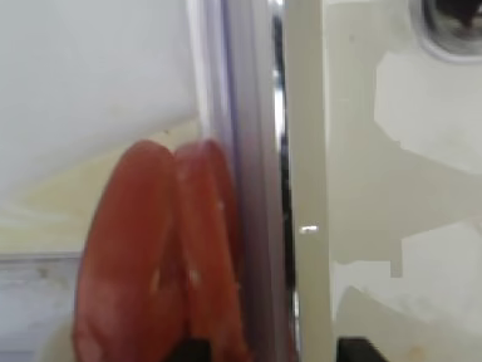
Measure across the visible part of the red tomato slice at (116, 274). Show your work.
Real size: about 2.0 cm
Edges: (79, 274), (185, 274)
Size in the image = 185 - 79 = 106 px
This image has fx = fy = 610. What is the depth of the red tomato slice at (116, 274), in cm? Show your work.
Depth = focal length * real size / size in the image = 610 * 2.0 / 106 = 11.5 cm
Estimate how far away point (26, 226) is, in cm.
17.4
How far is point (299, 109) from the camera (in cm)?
15.8
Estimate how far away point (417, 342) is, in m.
0.174
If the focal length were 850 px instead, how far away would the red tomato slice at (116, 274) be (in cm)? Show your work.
Depth = focal length * real size / size in the image = 850 * 2.0 / 106 = 16.0 cm
